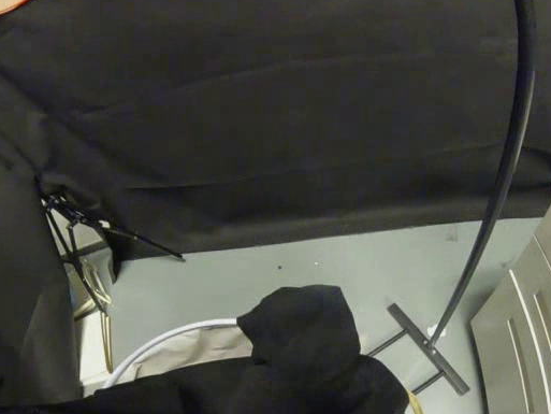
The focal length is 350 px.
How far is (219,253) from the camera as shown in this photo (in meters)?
1.24

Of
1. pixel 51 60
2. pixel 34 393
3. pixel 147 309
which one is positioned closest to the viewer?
pixel 51 60

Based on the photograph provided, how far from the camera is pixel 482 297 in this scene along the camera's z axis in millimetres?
919

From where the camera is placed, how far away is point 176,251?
48.60 inches

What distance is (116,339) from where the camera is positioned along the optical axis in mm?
1078

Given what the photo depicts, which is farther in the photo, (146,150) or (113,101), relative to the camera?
(146,150)

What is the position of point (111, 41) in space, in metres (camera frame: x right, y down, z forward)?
(-0.345, -0.442, 0.617)

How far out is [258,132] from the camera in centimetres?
86.6

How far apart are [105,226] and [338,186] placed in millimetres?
765

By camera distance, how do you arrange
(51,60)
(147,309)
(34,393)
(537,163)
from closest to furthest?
1. (51,60)
2. (34,393)
3. (537,163)
4. (147,309)

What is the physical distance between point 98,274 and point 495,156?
1.55m

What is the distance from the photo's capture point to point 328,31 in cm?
65.8

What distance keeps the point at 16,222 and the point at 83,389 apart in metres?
0.70

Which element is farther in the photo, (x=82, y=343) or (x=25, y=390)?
(x=82, y=343)

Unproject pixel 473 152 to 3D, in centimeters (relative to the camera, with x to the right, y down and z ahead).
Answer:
(58.8, -21.8, 90.4)

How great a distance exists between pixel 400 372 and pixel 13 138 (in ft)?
4.38

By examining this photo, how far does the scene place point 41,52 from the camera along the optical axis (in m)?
0.58

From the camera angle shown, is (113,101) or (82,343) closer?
(113,101)

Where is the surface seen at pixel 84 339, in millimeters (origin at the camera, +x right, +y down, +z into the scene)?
(-729, 532, 1055)

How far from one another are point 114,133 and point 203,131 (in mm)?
237

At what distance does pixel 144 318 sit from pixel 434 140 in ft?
3.84

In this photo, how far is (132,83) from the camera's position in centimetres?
71.6

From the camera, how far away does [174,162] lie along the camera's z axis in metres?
0.92
